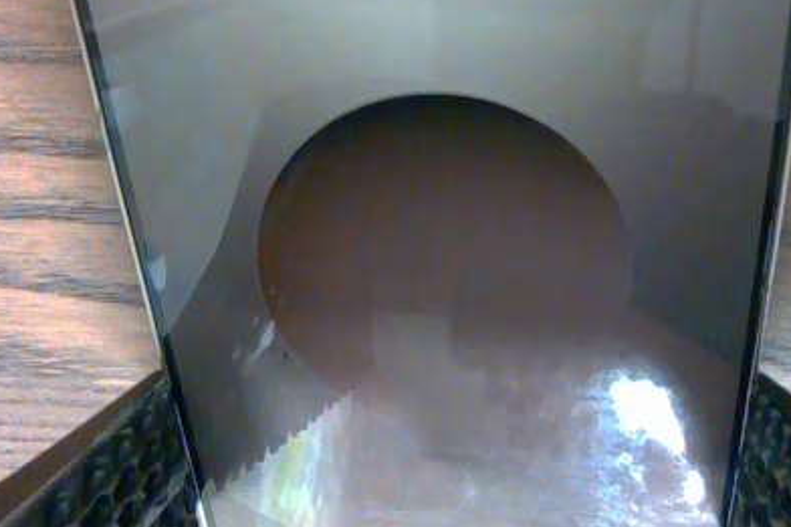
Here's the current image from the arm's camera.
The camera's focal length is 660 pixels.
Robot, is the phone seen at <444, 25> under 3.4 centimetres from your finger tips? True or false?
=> false
